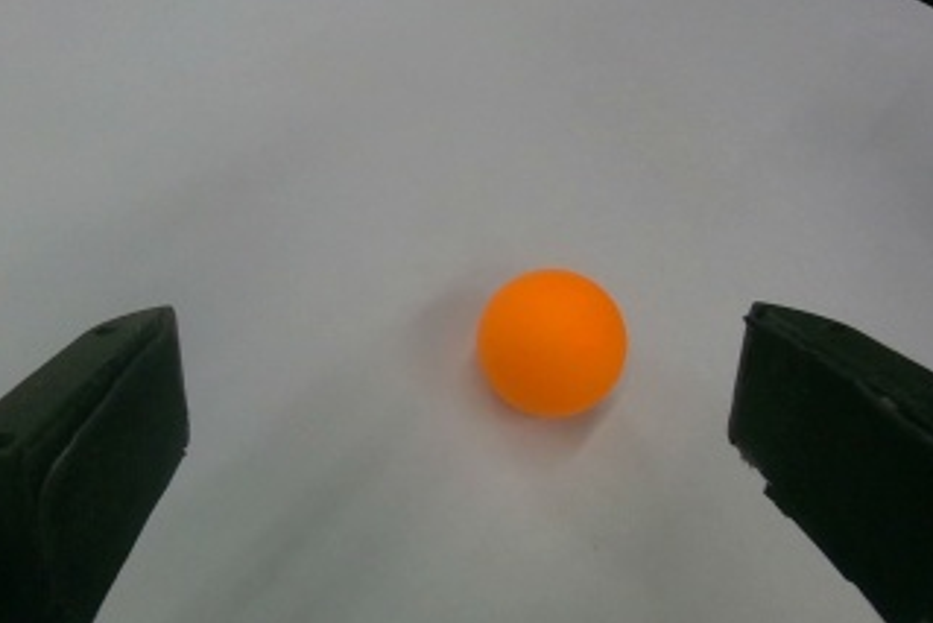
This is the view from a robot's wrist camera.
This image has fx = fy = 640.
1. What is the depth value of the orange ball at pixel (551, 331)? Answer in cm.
15.7 cm.
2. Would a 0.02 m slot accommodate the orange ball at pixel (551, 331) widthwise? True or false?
False.
